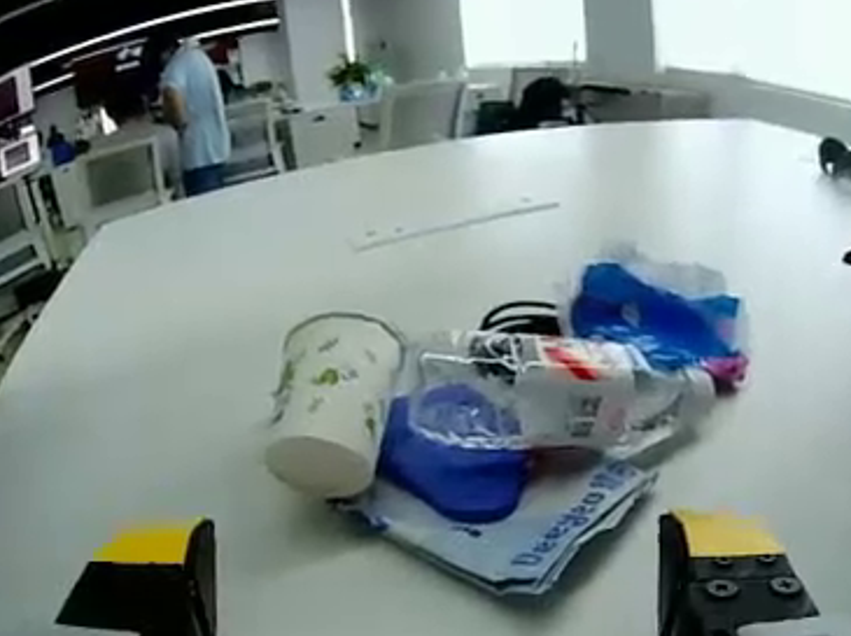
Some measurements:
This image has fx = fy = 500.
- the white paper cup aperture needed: 5.4 cm
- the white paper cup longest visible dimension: 9.7 cm
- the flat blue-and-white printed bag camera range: 21.5 cm
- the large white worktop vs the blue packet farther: the large white worktop
